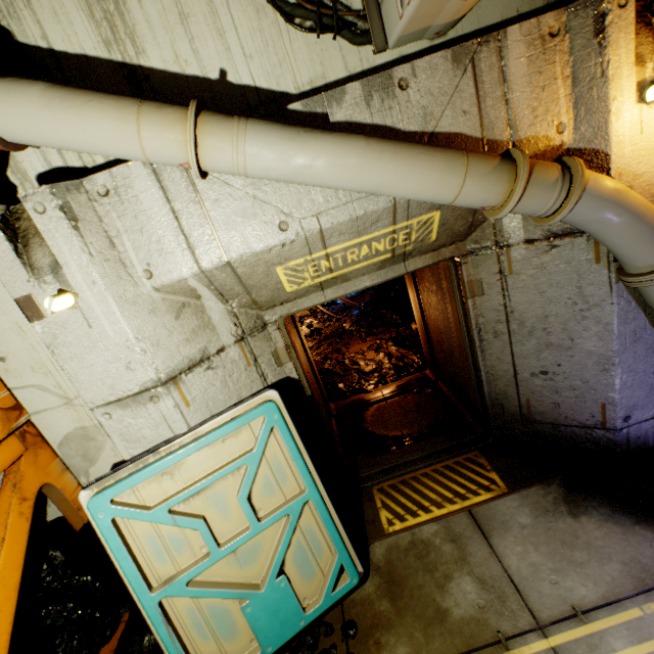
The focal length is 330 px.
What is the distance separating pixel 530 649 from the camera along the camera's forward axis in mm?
2389

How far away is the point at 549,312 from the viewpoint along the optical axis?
10.4ft

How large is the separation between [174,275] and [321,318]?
7.82 metres

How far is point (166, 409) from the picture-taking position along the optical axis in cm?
274

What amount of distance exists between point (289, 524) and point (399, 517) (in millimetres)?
1452

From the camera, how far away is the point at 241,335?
122 inches

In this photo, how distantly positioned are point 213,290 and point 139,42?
5.87ft

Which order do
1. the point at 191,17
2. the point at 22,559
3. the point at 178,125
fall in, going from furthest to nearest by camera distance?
the point at 22,559
the point at 191,17
the point at 178,125

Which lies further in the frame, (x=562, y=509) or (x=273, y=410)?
(x=562, y=509)

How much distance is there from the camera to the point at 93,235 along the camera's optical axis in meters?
2.32

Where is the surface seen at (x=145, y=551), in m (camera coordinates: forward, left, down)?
(2.49, 1.38, 1.71)

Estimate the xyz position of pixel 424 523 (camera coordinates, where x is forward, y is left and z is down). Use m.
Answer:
(3.47, -1.04, 2.09)

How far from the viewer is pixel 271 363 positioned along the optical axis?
3344mm

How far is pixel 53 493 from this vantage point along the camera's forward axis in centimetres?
313

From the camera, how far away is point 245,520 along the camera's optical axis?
273cm

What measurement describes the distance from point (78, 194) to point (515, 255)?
3598 millimetres

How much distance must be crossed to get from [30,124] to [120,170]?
478 mm

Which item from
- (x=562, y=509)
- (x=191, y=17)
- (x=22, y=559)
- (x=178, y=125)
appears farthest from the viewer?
(x=562, y=509)

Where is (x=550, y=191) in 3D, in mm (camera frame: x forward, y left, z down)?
(2234, -1526, -925)

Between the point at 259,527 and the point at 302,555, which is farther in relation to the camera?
the point at 302,555

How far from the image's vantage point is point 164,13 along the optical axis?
7.41 ft

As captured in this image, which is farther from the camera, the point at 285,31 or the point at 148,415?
the point at 148,415

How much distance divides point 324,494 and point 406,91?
10.9 feet
